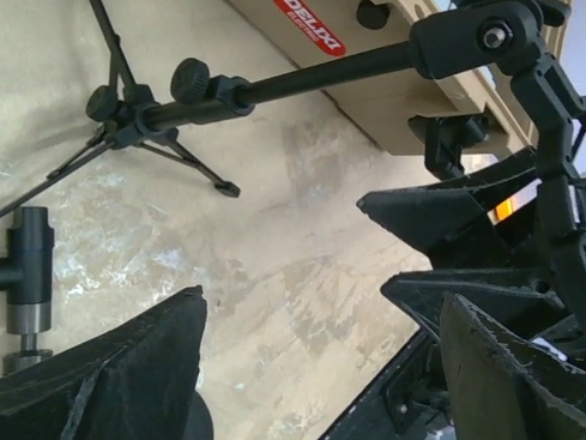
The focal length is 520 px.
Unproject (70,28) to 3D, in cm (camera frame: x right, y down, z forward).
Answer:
(-14.5, -12.6, 35.4)

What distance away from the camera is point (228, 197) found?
1.448 feet

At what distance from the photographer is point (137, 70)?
385 mm

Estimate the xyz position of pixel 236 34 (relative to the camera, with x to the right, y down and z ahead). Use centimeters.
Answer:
(-4.7, -15.8, 44.3)

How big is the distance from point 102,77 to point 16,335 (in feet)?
0.57

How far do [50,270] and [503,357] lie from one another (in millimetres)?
303

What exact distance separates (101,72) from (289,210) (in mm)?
198

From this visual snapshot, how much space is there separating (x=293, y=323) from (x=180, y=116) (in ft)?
0.87

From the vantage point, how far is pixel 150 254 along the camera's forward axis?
15.55 inches

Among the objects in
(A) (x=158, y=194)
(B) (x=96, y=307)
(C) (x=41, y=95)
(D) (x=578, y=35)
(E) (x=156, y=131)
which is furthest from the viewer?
(D) (x=578, y=35)

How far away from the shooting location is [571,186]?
14.1 cm

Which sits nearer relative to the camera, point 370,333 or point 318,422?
point 318,422

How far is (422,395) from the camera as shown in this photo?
1.988 ft

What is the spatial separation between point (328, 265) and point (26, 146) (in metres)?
0.29

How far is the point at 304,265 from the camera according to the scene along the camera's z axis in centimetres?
50.2

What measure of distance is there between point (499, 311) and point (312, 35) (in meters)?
0.28

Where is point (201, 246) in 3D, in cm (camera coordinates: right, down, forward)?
(-7.1, 2.1, 42.3)

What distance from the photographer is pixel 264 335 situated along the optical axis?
0.47 meters

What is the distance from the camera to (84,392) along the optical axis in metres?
0.08

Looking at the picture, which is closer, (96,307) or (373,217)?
(373,217)

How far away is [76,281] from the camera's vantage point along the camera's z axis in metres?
0.36

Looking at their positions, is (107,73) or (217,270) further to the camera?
(217,270)

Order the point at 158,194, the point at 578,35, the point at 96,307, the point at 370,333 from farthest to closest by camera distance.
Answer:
the point at 578,35 → the point at 370,333 → the point at 158,194 → the point at 96,307
